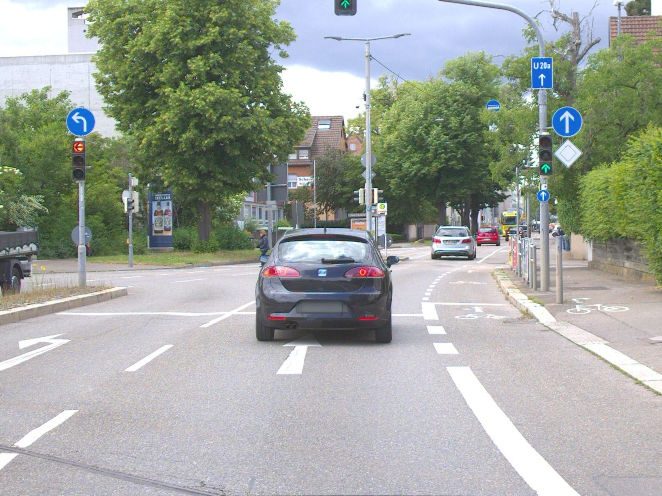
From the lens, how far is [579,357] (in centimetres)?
1648

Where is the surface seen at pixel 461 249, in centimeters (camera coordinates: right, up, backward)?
(557, -9, -6040)

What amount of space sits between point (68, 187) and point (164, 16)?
33.2 ft

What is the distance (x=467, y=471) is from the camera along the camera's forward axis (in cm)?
897

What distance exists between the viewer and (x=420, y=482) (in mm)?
8552

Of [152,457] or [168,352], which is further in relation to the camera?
[168,352]

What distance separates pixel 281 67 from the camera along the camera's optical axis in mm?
68970

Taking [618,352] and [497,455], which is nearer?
[497,455]

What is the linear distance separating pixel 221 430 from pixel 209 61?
55.6 m

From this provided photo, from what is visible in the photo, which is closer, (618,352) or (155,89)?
(618,352)

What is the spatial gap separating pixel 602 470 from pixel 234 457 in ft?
7.90

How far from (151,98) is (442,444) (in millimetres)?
59587

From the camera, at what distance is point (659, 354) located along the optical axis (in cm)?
1603

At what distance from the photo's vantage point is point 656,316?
71.7ft

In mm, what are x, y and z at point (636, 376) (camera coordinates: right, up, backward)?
(3056, -1284, -14174)

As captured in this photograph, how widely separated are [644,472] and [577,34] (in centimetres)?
3575

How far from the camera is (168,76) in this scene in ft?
220

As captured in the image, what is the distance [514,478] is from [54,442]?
322cm

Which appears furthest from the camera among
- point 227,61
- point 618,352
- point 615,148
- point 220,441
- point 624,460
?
point 227,61

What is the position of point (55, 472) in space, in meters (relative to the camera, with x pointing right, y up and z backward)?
(-1.69, -1.37, -8.70)

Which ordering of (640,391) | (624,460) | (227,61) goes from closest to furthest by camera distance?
(624,460), (640,391), (227,61)

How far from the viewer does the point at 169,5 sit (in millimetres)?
68617

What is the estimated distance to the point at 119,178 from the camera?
72.7m
